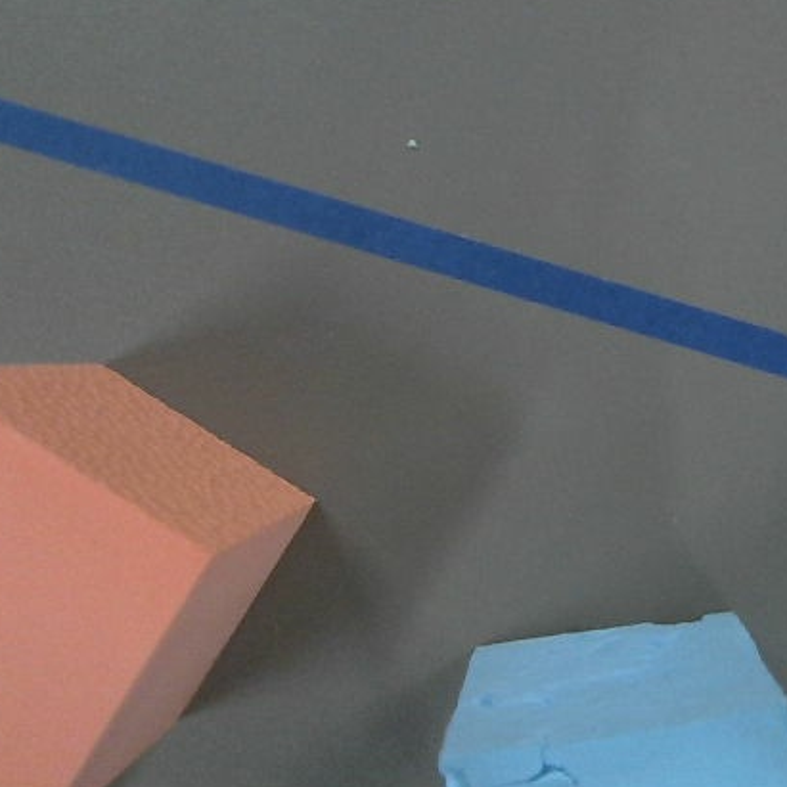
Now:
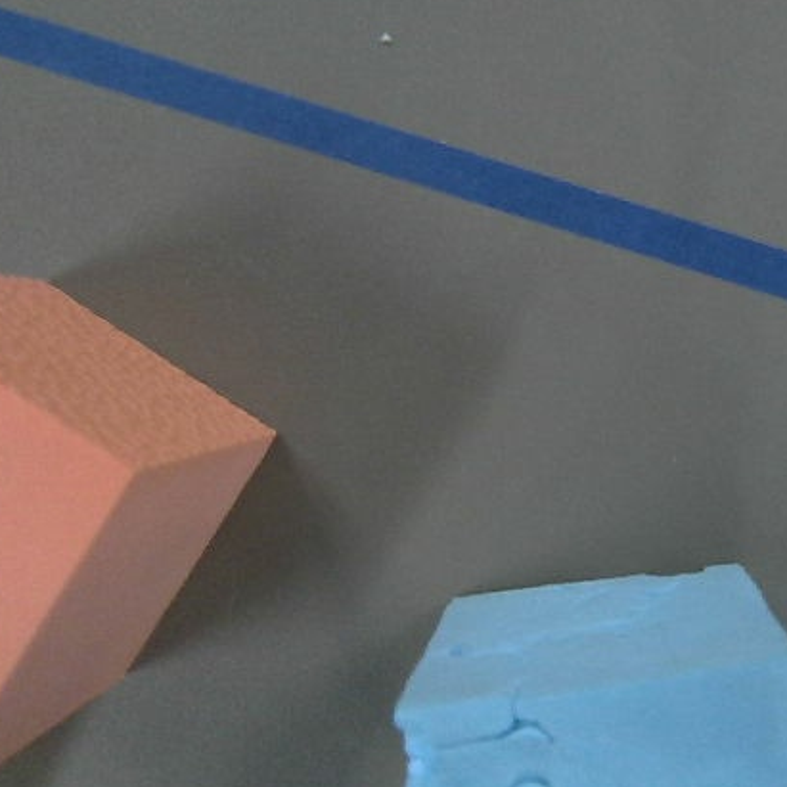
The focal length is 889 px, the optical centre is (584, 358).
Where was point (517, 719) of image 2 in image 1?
[546, 764]
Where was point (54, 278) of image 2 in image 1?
[110, 361]
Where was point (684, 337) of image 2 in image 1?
[682, 409]
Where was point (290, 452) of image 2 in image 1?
[326, 515]
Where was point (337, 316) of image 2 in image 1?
[369, 393]
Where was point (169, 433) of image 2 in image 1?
[230, 512]
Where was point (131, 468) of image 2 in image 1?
[207, 551]
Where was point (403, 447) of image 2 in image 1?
[429, 510]
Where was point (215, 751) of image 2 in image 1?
out of view
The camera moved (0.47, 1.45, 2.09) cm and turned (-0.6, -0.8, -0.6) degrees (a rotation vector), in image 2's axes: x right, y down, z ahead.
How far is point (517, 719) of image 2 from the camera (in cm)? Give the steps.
In image 1: (546, 764)
Lens distortion: small
With the camera's turn undone = (546, 764) rotated by (0.6, 0.8, 0.6) degrees = (554, 752)
Shift in x = 554 − 517 = 37 px
Pixels from centre = 554 − 584 = -30 px
Depth = (focal length × move right − pixels from centre × move ahead) / shift = (889 × 0.47 − (-30) × 2.09) / 37 = (417.83 − (-62.7)) / 37 = 480.53 / 37 = 13.0 cm
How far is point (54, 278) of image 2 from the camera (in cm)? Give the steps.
In image 1: (110, 361)
Lens distortion: small
With the camera's turn undone = (110, 361) rotated by (0.6, 0.8, 0.6) degrees = (126, 347)
Shift in x = 126 − 54 = 72 px
Pixels from centre = 126 − 584 = -458 px
Depth = (focal length × move right − pixels from centre × move ahead) / shift = (889 × 0.47 − (-458) × 2.09) / 72 = (417.83 − (-957.22)) / 72 = 1375.05 / 72 = 19.1 cm
